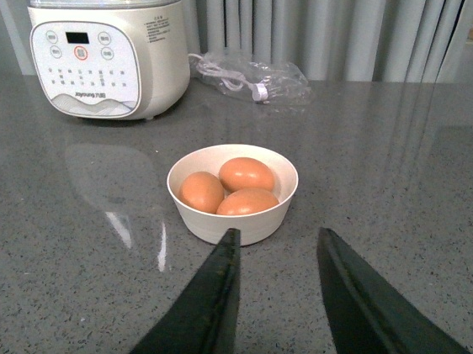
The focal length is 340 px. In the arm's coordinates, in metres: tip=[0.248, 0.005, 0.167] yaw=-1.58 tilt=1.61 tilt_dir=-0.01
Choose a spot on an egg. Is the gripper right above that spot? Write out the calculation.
Egg: at (202, 192)
Going straight down, the gripper lands: below the picture
Offset right in the picture ≈ -0.048 m
Offset up in the picture ≈ 0.168 m
Picture right, in the arm's axes = (cos(yaw), sin(yaw)) = (cos(-1.58), sin(-1.58)) = (-0.009, -1.000)
Picture up, in the arm's axes = (-sin(yaw), cos(yaw)) = (1.000, -0.009)
Move = offset right · picture right + offset up · picture up = -0.048 · (-0.009, -1.000) + 0.168 · (1.000, -0.009) = (0.168, 0.046) m
Target = tip + move = (0.248, 0.005) + (0.168, 0.046) = (0.416, 0.051) m
Distance to move = √(0.168² + 0.046²) = 0.174 m
Lined up (within 0.02 m)? 0.174 ≥ 0.02, so no
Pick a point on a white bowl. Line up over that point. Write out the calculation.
White bowl: at (257, 225)
Going straight down, the gripper lands: below the picture
Offset right in the picture ≈ 0.000 m
Offset up in the picture ≈ 0.138 m
Picture right, in the arm's axes = (cos(yaw), sin(yaw)) = (cos(-1.58), sin(-1.58)) = (-0.009, -1.000)
Picture up, in the arm's axes = (-sin(yaw), cos(yaw)) = (1.000, -0.009)
Move = offset right · picture right + offset up · picture up = 0.000 · (-0.009, -1.000) + 0.138 · (1.000, -0.009) = (0.138, -0.001) m
Target = tip + move = (0.248, 0.005) + (0.138, -0.001) = (0.386, 0.004) m
Distance to move = √(0.138² + (-0.001)²) = 0.138 m
Lined up before the move (within 0.02 m)? 0.138 ≥ 0.02, so no
